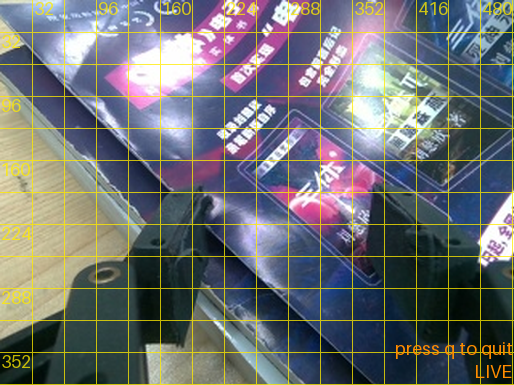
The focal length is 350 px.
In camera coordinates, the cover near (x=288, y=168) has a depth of 13.1 centimetres.
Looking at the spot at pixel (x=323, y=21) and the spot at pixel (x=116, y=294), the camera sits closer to the spot at pixel (x=116, y=294).
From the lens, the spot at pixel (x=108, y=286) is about 6.2 centimetres away.
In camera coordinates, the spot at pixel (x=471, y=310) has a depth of 6.5 centimetres.
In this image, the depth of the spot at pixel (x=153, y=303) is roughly 7.0 centimetres.
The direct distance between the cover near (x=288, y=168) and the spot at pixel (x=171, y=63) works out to 7.2 centimetres.
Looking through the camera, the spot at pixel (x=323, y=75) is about 15.5 centimetres away.
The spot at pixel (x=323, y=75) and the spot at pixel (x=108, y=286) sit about 12.8 centimetres from each other.
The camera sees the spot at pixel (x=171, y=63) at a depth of 15.2 centimetres.
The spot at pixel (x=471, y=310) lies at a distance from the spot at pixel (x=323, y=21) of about 14.5 centimetres.
